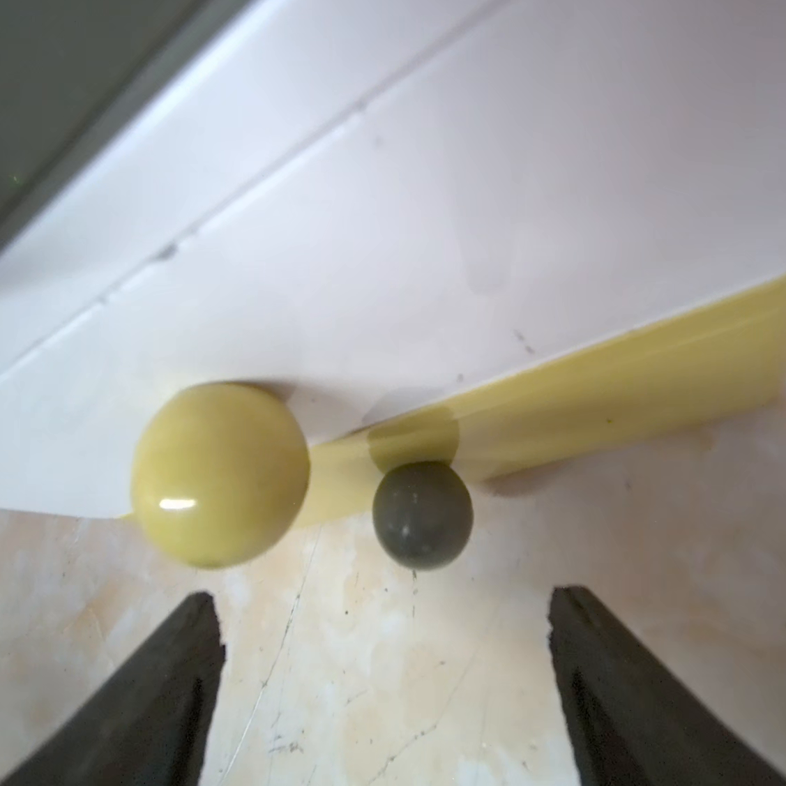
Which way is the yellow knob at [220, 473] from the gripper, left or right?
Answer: left
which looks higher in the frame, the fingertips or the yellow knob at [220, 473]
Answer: the yellow knob at [220, 473]
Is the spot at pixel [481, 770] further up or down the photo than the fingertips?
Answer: down
